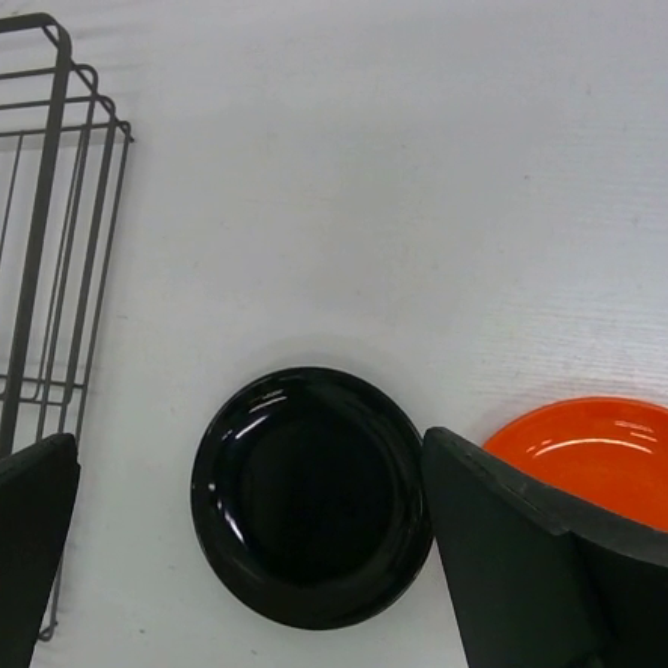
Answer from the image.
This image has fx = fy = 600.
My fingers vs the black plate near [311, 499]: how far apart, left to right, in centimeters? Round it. For the black plate near [311, 499]: 3 centimeters right.
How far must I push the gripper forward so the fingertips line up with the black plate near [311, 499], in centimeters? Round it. Approx. 9 centimeters.
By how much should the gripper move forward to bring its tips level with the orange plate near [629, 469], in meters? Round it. Something like 0.07 meters.
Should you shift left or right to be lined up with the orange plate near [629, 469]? Right for the orange plate near [629, 469].
